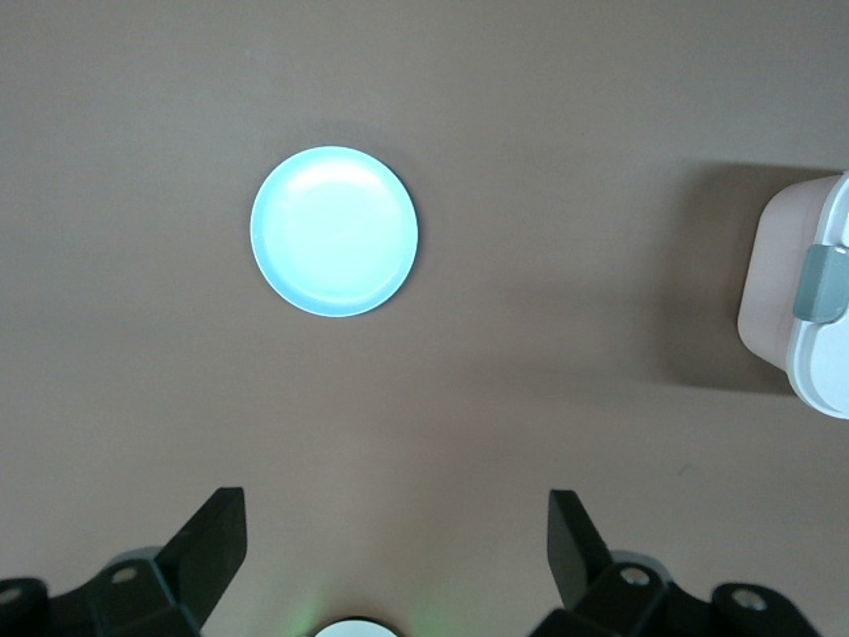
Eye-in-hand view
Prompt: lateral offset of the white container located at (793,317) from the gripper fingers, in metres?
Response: For the white container located at (793,317): 0.333 metres to the right.

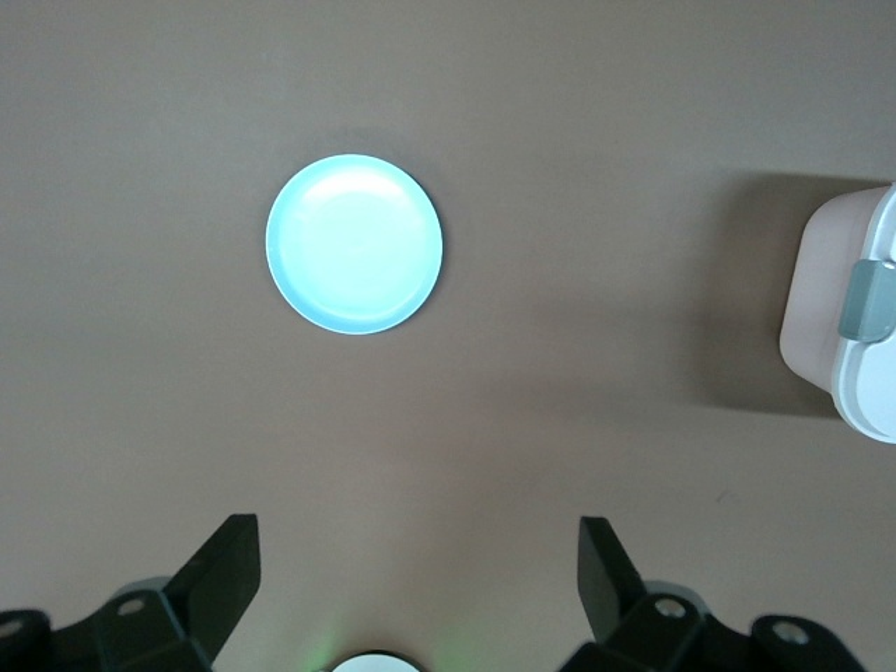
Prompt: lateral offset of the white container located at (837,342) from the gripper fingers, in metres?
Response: For the white container located at (837,342): 0.336 metres to the right.

